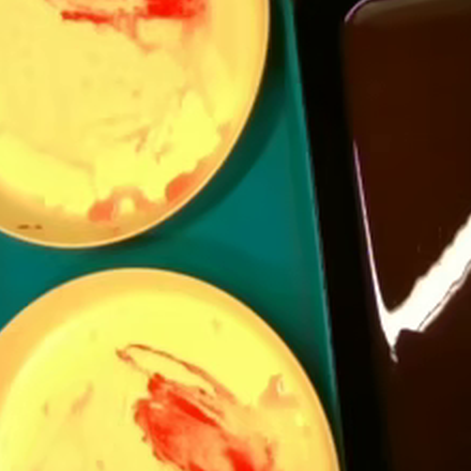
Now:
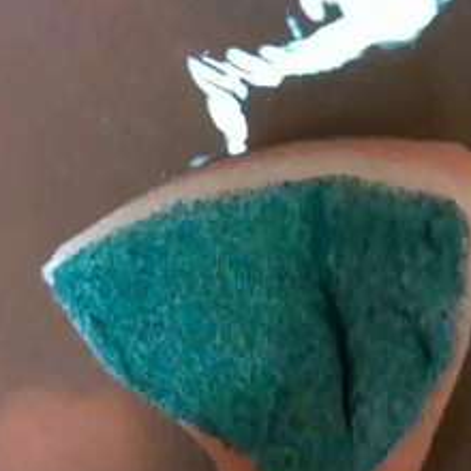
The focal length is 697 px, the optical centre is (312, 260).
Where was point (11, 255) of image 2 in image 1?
[454, 167]
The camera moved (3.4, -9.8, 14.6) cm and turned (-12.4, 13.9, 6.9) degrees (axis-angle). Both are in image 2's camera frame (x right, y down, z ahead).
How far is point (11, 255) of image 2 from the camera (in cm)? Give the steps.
In image 1: (454, 167)
Lens distortion: small
Corrected for the turn = (454, 167) rotated by (12.4, -13.9, -6.9) degrees = (264, 2)
Parallax in x = 264 - 11 = 253 px
Pixels from centre = 264 - 312 = -48 px
Depth = (focal length × move right - pixels from centre × move ahead) / parallax = (697 × 3.4 - (-48) × 14.6) / 253 = (2369.8 - (-700.8)) / 253 = 3070.6 / 253 = 12.1 cm
